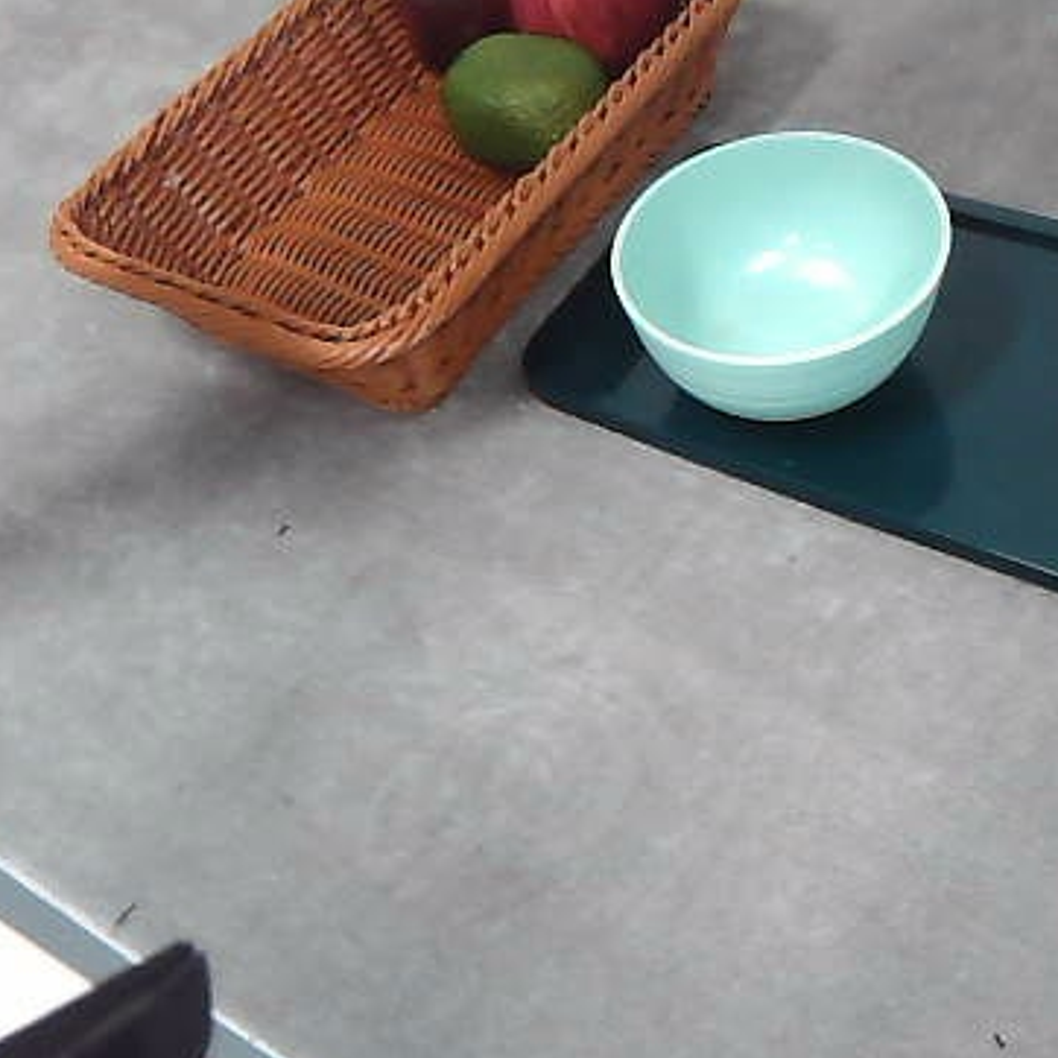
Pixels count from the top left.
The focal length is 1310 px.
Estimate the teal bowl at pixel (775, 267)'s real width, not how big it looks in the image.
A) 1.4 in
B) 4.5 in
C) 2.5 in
B
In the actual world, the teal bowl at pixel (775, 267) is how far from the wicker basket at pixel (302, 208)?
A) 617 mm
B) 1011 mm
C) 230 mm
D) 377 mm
C
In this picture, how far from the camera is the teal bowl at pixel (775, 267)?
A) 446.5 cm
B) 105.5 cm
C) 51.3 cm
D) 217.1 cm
C
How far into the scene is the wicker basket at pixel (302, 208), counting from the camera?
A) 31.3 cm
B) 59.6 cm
B
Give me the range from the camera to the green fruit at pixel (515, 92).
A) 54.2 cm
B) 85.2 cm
A
